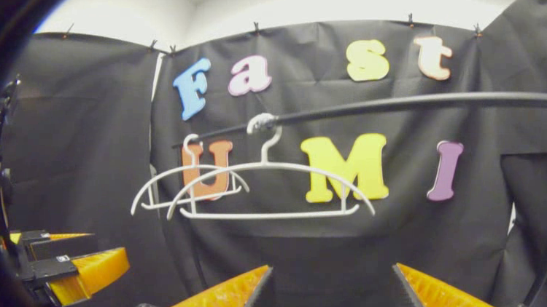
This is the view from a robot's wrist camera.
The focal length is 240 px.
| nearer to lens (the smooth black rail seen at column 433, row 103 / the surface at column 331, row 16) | The smooth black rail seen at column 433, row 103 |
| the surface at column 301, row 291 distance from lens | 936 mm |
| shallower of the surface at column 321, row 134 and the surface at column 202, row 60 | The surface at column 321, row 134 |
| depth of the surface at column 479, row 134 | 738 mm |
